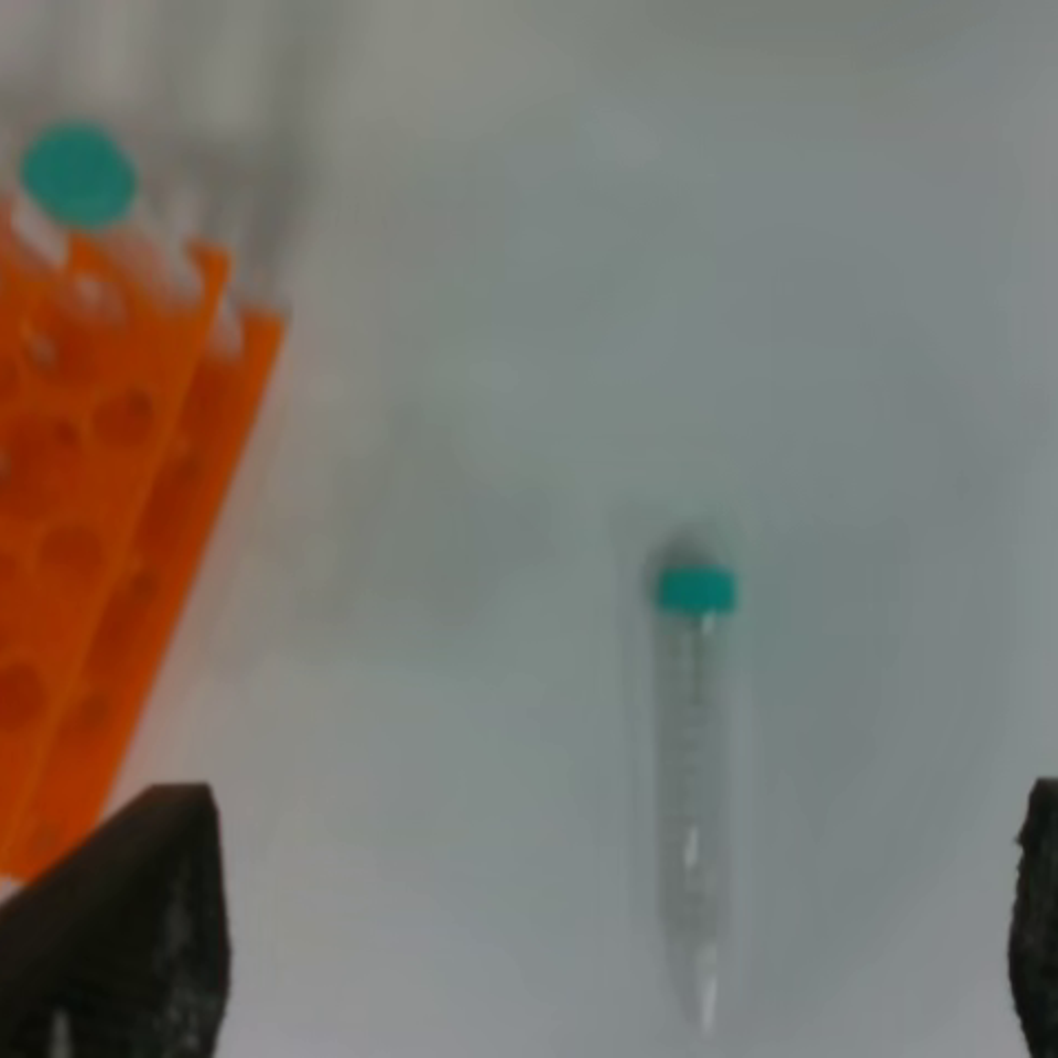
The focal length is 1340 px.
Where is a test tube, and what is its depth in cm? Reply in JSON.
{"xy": [697, 772], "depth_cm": 34.8}
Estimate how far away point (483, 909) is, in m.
0.341
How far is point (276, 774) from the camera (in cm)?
35.4
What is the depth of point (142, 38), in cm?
41.6
